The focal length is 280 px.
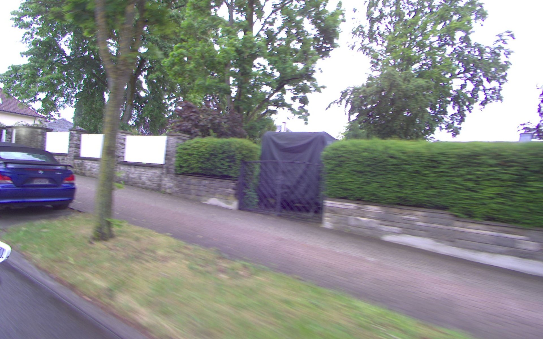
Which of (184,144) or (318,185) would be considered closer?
(318,185)

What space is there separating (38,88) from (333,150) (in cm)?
2055

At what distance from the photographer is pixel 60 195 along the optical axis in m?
5.85

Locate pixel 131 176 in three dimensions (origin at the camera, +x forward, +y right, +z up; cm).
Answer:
(1119, -565, 2)

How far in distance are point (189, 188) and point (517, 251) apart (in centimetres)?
868

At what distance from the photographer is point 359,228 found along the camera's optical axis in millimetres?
6704

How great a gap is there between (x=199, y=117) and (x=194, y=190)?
12.1 ft

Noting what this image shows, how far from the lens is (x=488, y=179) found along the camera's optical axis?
5378mm

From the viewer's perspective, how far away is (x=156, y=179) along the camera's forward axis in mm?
10482

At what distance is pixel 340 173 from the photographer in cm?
688

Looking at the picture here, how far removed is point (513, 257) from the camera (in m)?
5.20

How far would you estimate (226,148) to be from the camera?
887 cm

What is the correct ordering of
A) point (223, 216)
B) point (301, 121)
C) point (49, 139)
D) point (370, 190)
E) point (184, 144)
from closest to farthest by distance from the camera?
point (370, 190) < point (223, 216) < point (184, 144) < point (301, 121) < point (49, 139)

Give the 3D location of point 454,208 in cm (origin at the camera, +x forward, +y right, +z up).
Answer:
(571, 371, -61)

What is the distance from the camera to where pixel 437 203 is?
19.1 feet

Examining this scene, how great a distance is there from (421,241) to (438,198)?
3.13ft

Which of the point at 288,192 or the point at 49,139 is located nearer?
the point at 288,192

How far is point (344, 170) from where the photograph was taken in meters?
6.81

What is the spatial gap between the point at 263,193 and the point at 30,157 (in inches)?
239

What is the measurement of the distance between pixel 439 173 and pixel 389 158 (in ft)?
3.43

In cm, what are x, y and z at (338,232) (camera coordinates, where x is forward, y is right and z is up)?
(682, 160, -130)

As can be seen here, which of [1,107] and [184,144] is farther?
[1,107]

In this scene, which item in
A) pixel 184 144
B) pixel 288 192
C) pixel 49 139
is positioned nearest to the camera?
pixel 288 192
